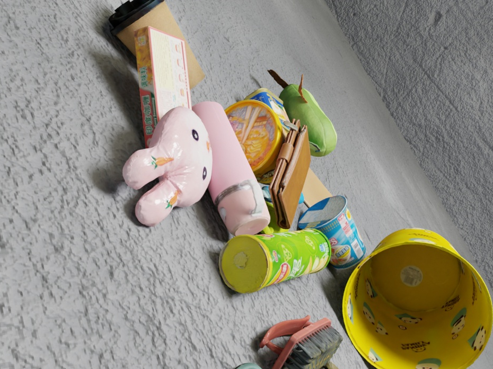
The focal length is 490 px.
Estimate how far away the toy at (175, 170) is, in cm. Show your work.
Edge pixels: (165, 113), (165, 218)
True size parallel to the image plane: about 12.2 cm
Apparent size = 218 - 113 = 105 px
Distance = focal length * true size / apparent size = 490 * 12.2 / 105 = 56.9 cm
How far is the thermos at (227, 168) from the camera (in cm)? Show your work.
Edge pixels: (194, 105), (255, 234)
True size parallel to the image plane: about 19.5 cm
Apparent size = sqrt((255 - 194)^2 + (234 - 105)^2) = 143 px
Distance = focal length * true size / apparent size = 490 * 19.5 / 143 = 66.8 cm
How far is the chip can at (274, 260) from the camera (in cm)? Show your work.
Edge pixels: (218, 264), (331, 253)
True size parallel to the image plane: about 15.9 cm
Apparent size = sqrt((331 - 218)^2 + (264 - 253)^2) = 114 px
Distance = focal length * true size / apparent size = 490 * 15.9 / 114 = 68.3 cm
